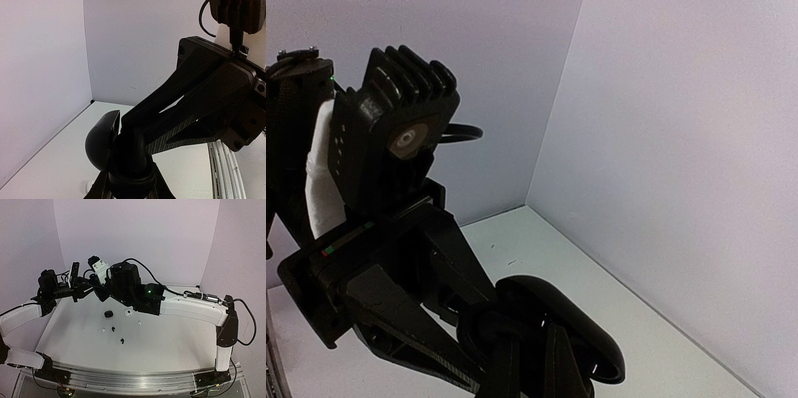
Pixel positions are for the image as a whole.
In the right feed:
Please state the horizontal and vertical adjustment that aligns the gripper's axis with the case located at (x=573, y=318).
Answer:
19 mm to the right and 3 mm up.
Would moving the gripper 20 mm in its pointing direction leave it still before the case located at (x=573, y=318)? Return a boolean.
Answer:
False
